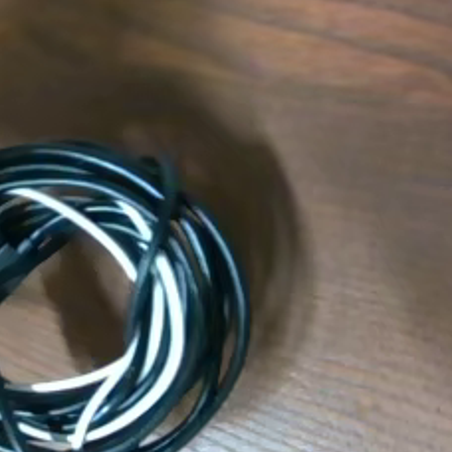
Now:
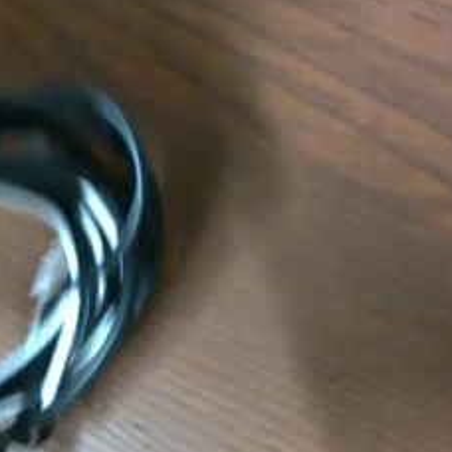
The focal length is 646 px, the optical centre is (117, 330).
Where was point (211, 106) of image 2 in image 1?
[173, 53]
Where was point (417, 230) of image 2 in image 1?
[390, 116]
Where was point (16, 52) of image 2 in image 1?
[1, 56]
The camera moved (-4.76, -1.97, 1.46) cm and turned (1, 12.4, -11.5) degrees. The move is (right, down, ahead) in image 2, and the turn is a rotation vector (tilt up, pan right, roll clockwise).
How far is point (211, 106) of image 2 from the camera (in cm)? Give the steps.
Same point in image 1: (173, 53)
Lens distortion: small
With the camera's turn undone = (173, 53) rotated by (-1, -12.4, 11.5) degrees = (86, 70)
Disparity in x = 86 - 211 = -125 px
Pixels from centre = 86 - 117 = -31 px
Depth = (focal length * move right - pixels from centre * move ahead) / disparity = (646 * (-4.76) - (-31) * 1.46) / (-125) = (-3074.96 - (-45.26)) / (-125) = -3029.7 / (-125) = 24.2 cm
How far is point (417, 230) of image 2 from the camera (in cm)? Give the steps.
Same point in image 1: (390, 116)
Lens distortion: small
With the camera's turn undone = (390, 116) rotated by (-1, -12.4, 11.5) degrees = (269, 184)
Disparity in x = 269 - 417 = -148 px
Pixels from centre = 269 - 117 = 152 px
Depth = (focal length * move right - pixels from centre * move ahead) / disparity = (646 * (-4.76) - 152 * 1.46) / (-148) = (-3074.96 - 221.92) / (-148) = -3296.88 / (-148) = 22.3 cm
